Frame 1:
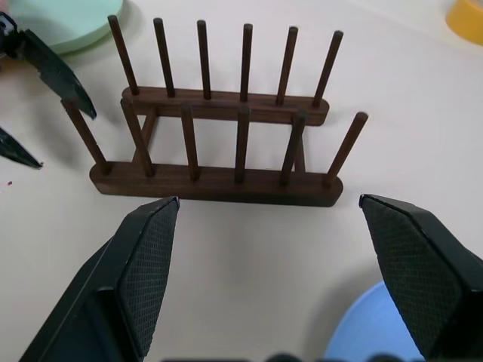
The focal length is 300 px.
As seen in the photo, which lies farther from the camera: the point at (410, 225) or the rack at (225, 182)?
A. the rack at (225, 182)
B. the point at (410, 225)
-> A
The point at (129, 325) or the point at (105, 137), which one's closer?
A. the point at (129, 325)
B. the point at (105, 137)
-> A
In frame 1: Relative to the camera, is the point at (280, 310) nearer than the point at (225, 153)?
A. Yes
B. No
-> A
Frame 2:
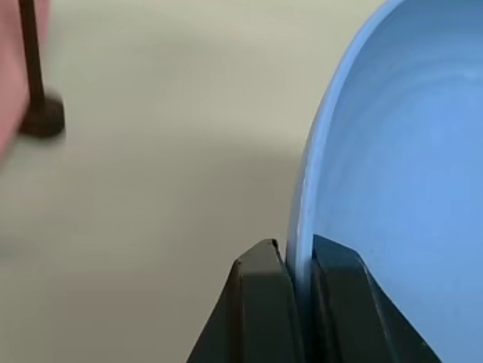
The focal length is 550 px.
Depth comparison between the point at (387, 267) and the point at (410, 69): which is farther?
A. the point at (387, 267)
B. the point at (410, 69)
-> B
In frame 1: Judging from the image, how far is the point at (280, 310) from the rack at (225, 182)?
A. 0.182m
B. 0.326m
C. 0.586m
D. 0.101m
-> D
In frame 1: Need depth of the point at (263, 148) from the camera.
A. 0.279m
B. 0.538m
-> A
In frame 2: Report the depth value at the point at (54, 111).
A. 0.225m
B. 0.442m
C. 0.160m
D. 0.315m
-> D
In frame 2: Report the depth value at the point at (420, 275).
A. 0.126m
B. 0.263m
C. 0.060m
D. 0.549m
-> A
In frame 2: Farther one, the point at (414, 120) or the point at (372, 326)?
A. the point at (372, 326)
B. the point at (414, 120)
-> B
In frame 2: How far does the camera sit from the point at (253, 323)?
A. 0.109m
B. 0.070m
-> B
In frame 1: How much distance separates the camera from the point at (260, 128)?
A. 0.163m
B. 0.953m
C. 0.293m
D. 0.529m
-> C
